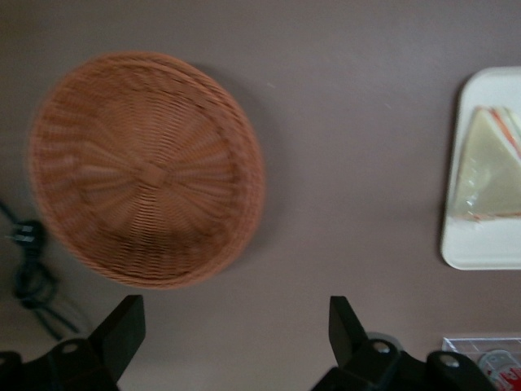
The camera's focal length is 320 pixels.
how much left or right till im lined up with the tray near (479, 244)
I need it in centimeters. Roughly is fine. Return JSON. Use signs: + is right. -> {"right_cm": 32}
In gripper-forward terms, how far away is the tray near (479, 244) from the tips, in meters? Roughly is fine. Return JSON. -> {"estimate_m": 0.27}
